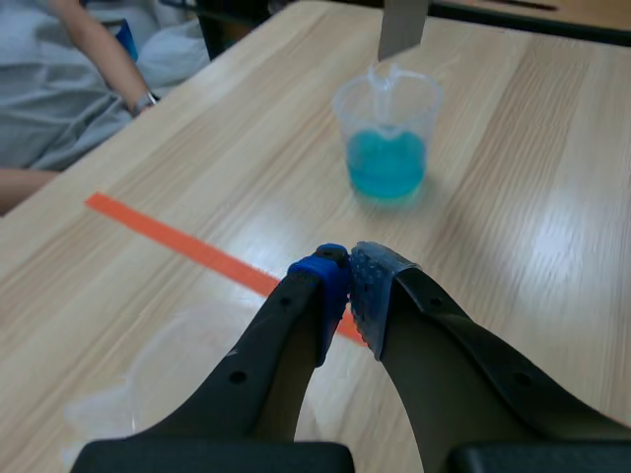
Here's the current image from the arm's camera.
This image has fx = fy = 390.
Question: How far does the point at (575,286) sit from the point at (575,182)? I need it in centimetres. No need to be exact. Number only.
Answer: 12

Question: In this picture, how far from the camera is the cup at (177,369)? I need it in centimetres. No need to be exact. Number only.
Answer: 29

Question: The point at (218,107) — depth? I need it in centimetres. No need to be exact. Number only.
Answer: 49

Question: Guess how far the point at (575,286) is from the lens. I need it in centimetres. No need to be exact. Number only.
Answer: 30

